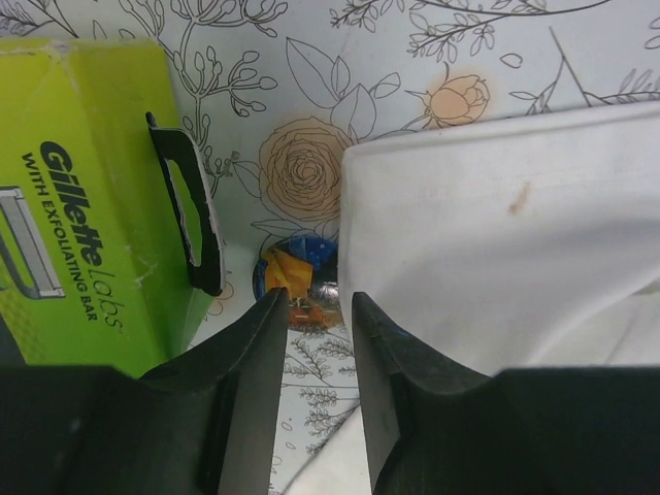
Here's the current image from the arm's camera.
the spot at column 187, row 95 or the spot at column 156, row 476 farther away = The spot at column 187, row 95
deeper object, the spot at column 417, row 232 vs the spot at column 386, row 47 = The spot at column 417, row 232
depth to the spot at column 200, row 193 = 118mm
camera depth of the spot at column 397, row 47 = 128mm
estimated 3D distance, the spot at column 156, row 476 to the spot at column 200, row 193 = 89mm
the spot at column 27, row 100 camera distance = 91mm
